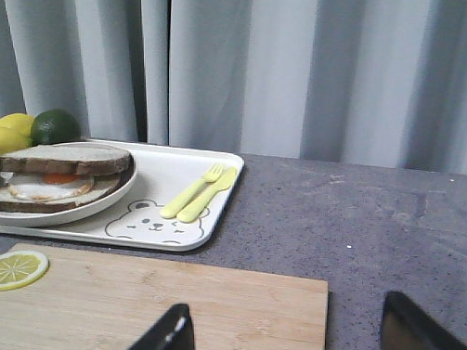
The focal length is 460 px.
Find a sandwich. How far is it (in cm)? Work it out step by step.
Position in the image: (53, 179)
Endpoints: (8, 179), (125, 179)
Size in the image = 125 - 8 = 117 px
Actual size ≈ 14.4 cm
Distance from the camera = focal length · actual size / size in the image = 460 · 14.4 / 117 = 56.6 cm
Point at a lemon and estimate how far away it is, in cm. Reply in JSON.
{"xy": [13, 268], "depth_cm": 43.9}
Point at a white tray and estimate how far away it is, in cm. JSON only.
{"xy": [131, 222], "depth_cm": 55.5}
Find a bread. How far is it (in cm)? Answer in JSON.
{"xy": [45, 159], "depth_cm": 55.7}
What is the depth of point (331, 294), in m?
0.463
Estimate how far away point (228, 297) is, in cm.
42.6
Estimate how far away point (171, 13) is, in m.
0.683
